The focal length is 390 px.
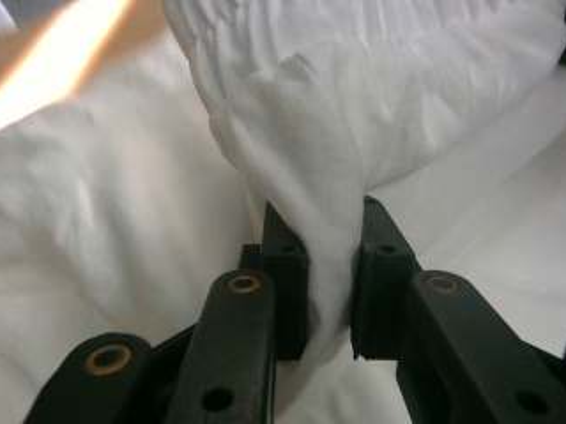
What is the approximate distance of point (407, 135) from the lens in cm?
10.8

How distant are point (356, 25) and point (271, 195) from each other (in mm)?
58

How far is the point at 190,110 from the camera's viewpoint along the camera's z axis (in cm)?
20.6

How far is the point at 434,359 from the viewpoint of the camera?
61 mm

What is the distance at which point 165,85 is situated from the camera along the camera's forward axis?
0.218m

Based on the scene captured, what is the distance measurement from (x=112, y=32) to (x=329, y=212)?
248 mm

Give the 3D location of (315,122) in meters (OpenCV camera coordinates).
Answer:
(0.007, -0.019, 0.083)

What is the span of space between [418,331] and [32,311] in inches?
6.10

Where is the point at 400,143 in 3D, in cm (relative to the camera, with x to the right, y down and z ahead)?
(3.3, -1.9, 10.8)

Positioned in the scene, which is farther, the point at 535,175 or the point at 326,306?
the point at 535,175

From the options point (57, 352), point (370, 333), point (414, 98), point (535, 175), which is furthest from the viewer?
point (535, 175)

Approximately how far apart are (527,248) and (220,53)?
16.3 centimetres

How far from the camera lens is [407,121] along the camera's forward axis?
0.349ft

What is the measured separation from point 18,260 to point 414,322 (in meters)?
0.167

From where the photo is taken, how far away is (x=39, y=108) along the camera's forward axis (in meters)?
0.208

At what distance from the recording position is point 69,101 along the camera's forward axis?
0.703ft

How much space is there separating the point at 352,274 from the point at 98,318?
112 millimetres

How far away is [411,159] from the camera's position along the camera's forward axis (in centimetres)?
11.3

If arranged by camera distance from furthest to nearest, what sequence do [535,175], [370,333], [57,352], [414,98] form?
[535,175], [57,352], [414,98], [370,333]

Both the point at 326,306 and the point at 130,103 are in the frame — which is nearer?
the point at 326,306

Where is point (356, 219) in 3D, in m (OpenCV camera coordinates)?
(0.016, 0.002, 0.084)

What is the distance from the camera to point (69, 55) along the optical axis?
0.245 m
